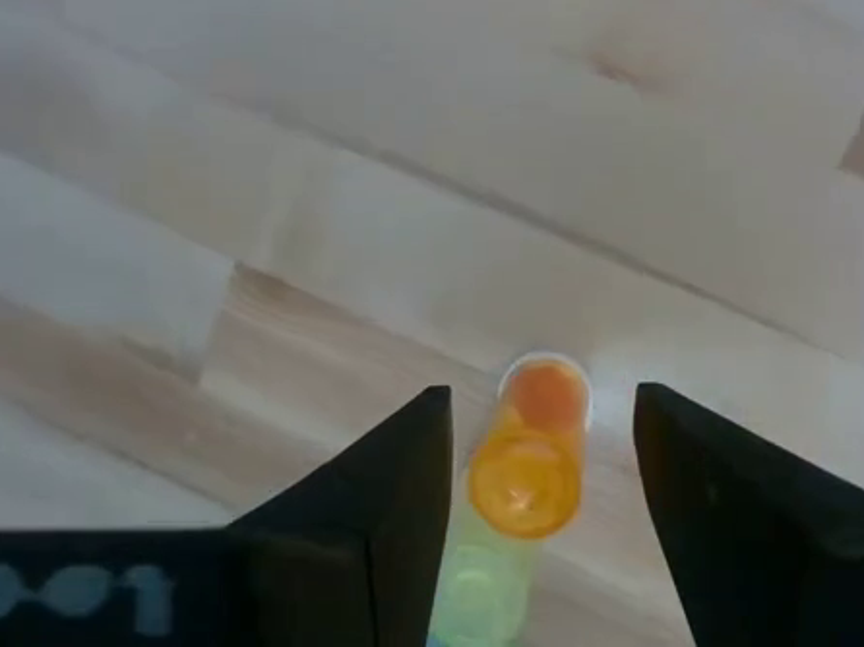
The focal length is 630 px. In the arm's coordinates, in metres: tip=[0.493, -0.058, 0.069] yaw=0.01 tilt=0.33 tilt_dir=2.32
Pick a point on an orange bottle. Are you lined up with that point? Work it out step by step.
Orange bottle: at (524, 477)
Going straight down, the gripper lands at: (585, 347)
Gap right in the image: about -0.006 m
Gap up in the image: about -0.015 m
Image right, in the arm's axes = (cos(yaw), sin(yaw)) = (cos(0.01), sin(0.01)) = (1.000, 0.010)
Image up, in the arm's axes = (-sin(yaw), cos(yaw)) = (-0.010, 1.000)
Move = gap right * image right + gap up * image up = -0.006 * (1.000, 0.010) + (-0.015) * (-0.010, 1.000) = (-0.006, -0.015) m
Goal = tip + move = (0.493, -0.058) + (-0.006, -0.015) = (0.487, -0.073) m
Distance to move = sqrt((-0.006)^2 + (-0.015)^2) = 0.016 m
Lined up (within 0.02 m)? 0.016 < 0.02, so yes
